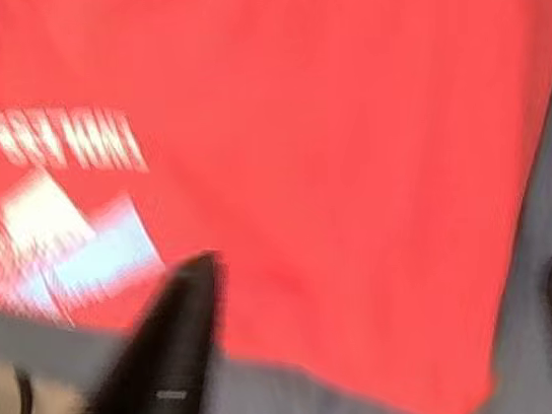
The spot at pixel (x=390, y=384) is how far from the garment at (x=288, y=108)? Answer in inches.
3.2
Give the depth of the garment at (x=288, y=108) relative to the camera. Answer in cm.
17.1
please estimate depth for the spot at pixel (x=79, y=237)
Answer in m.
0.233
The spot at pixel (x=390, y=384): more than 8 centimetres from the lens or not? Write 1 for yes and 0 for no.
1
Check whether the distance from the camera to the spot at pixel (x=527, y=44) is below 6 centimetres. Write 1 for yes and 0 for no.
0
